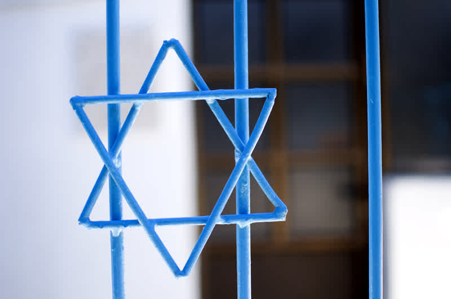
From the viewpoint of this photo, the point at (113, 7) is 0.412 m away.
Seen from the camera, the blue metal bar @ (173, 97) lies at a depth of 0.392 m.
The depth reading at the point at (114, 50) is 0.412 m.
